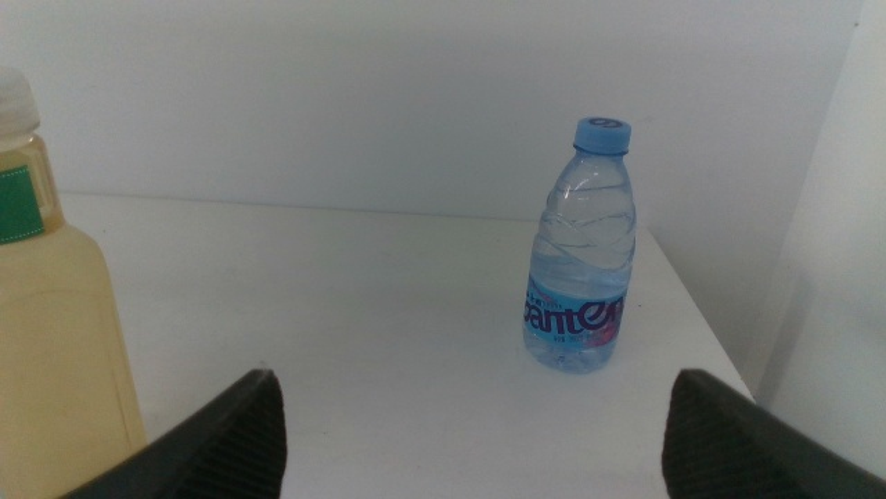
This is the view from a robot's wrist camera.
Set the gripper width for the bottle at (x=583, y=247): how wide is it?
In reality, the bottle at (x=583, y=247) is 2.3 in wide.
Work out how long the bottle at (x=583, y=247) is.
The estimated length of the bottle at (x=583, y=247) is 6.4 in.
What's the z-distance of the bottle at (x=583, y=247) from the camera?
The camera sees the bottle at (x=583, y=247) at a depth of 14.6 in.
